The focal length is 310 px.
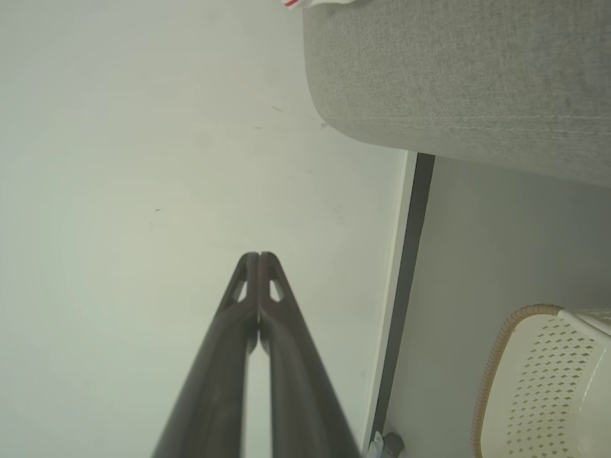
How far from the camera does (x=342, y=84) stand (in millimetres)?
324

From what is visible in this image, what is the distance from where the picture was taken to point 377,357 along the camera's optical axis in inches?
33.53

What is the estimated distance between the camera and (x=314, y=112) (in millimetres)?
603

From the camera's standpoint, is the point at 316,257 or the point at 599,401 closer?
the point at 599,401

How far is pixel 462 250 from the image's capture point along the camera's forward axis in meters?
0.646

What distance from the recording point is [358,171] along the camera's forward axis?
660mm

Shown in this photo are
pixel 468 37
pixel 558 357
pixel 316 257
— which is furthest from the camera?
pixel 316 257

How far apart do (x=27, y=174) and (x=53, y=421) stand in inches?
26.55

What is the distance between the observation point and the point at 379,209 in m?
0.701

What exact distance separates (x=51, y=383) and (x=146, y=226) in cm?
50.5

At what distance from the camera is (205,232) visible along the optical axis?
0.635m

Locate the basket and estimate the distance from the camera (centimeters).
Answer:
[569, 375], 40.1 centimeters

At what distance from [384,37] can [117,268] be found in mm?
641

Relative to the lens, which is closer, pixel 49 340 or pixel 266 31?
pixel 266 31

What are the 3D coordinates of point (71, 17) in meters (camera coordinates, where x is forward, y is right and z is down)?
(0.463, -0.376, -0.345)

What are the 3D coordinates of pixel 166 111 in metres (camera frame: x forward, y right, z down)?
(0.544, -0.252, -0.215)

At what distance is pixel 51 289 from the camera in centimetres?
59.2

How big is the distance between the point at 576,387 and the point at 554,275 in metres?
0.154
